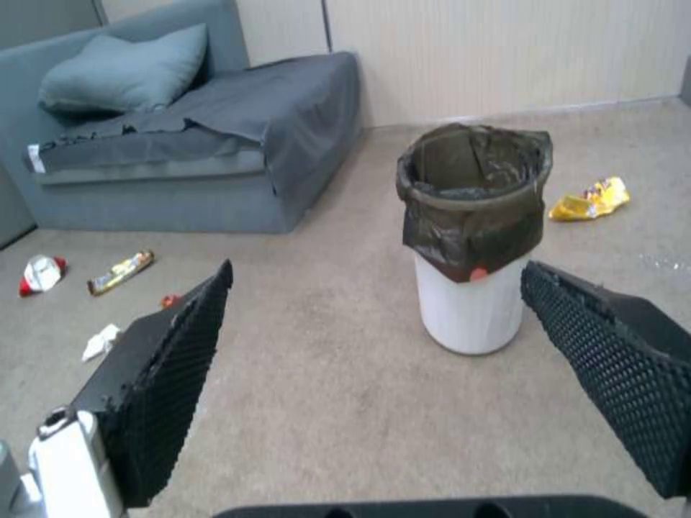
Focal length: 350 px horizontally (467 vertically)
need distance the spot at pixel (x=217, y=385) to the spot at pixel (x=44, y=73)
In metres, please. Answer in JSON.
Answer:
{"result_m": 1.58}
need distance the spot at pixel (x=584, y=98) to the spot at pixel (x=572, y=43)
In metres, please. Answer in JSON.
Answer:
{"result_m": 0.17}
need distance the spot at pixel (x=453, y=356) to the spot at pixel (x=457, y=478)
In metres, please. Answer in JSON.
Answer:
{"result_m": 0.19}
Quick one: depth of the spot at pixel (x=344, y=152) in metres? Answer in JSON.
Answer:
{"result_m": 1.49}
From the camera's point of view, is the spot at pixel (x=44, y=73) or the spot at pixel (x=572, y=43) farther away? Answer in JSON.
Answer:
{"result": "spot at pixel (x=44, y=73)"}
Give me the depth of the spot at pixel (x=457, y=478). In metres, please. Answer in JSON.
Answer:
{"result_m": 0.49}
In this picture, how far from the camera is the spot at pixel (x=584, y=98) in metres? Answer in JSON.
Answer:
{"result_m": 1.40}
